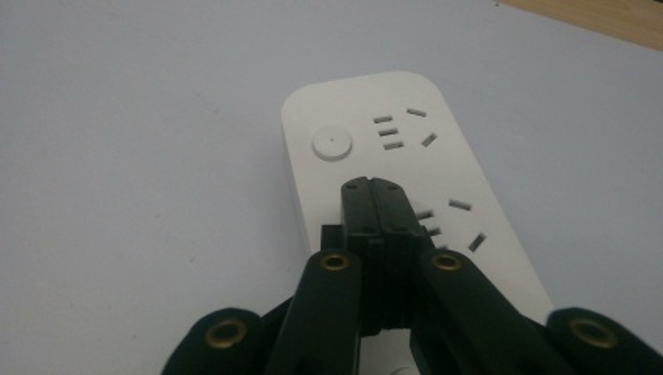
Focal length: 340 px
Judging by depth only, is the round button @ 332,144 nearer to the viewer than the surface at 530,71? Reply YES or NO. YES
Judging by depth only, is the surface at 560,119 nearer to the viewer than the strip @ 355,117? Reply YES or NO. NO
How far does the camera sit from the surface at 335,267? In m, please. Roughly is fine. approximately 0.07 m
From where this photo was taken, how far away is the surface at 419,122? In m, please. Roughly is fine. approximately 0.13 m
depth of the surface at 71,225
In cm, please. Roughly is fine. approximately 14 cm
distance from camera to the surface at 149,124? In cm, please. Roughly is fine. approximately 16 cm
